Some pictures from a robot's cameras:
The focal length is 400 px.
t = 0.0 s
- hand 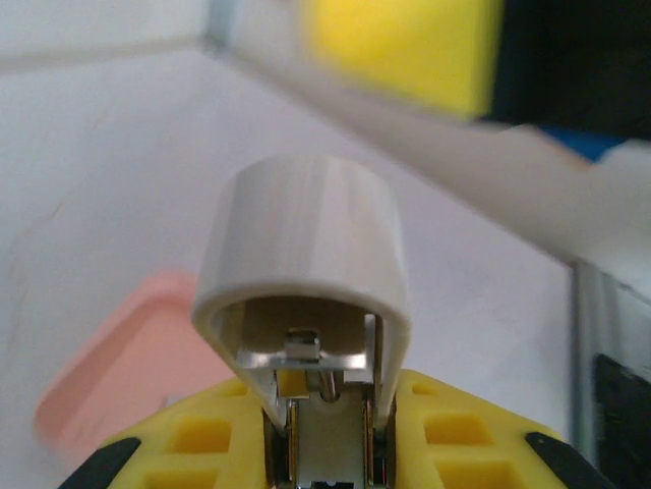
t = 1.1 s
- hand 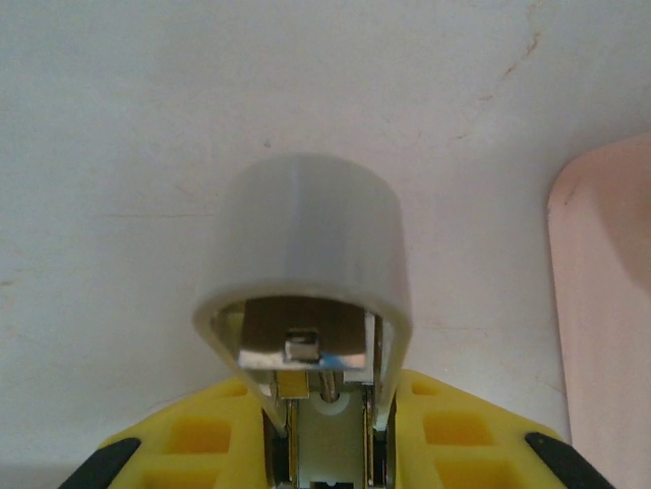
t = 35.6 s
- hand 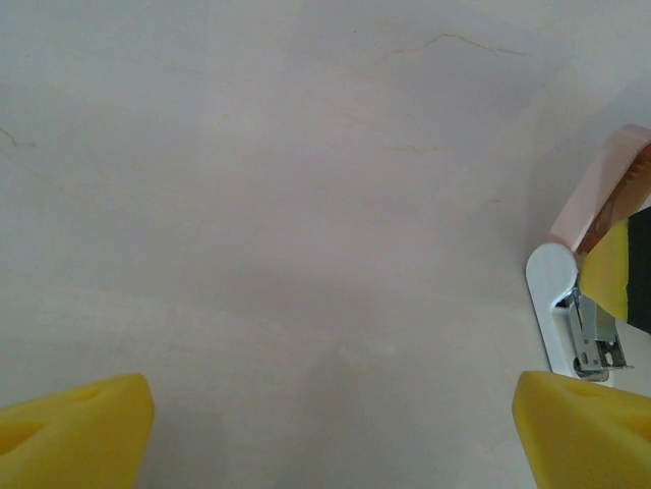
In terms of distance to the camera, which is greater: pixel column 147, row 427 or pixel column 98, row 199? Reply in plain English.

Depth comparison of pixel column 147, row 427 and pixel column 98, row 199: the farther is pixel column 98, row 199.

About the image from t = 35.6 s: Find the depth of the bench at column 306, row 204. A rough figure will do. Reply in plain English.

The picture puts the bench at column 306, row 204 at a depth of 7 inches.

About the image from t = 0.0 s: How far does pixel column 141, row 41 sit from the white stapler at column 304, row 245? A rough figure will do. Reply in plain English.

The white stapler at column 304, row 245 and pixel column 141, row 41 sit about 28 inches from each other.

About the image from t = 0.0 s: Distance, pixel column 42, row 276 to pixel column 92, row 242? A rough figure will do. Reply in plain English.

A string stretched from pixel column 42, row 276 to pixel column 92, row 242 would measure 2 inches.

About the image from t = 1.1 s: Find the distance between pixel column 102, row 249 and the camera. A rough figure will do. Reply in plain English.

Pixel column 102, row 249 is at a depth of 4 inches.

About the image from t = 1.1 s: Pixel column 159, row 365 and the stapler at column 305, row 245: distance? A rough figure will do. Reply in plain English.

From pixel column 159, row 365 to the stapler at column 305, row 245 it is 3 inches.

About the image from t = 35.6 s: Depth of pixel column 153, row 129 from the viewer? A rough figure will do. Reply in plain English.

In camera coordinates, pixel column 153, row 129 has a depth of 6 inches.

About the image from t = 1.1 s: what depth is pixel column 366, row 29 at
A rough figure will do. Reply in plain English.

Along the camera's viewing axis, pixel column 366, row 29 is 4 inches out.

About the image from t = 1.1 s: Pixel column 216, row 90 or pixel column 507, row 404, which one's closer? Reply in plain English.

Looking at pixel column 507, row 404 and pixel column 216, row 90, the camera sits closer to pixel column 216, row 90.

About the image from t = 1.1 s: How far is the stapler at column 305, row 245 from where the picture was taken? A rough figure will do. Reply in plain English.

The camera is separated from the stapler at column 305, row 245 by 2 inches.

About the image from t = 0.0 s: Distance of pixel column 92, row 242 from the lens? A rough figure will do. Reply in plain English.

Pixel column 92, row 242 has a depth from the camera of 13 inches.

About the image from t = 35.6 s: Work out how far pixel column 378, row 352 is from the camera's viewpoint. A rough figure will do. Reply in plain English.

From where the picture was taken, pixel column 378, row 352 is about 6 inches away.

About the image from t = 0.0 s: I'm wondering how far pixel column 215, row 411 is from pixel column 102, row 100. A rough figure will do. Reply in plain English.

Straight-line distance, pixel column 102, row 100 to pixel column 215, row 411: 21 inches.

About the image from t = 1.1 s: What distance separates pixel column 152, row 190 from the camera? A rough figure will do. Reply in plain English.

In camera coordinates, pixel column 152, row 190 has a depth of 4 inches.

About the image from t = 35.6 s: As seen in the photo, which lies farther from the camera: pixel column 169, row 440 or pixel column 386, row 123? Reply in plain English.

In terms of distance to the camera, between pixel column 169, row 440 and pixel column 386, row 123 the larger belongs to pixel column 386, row 123.

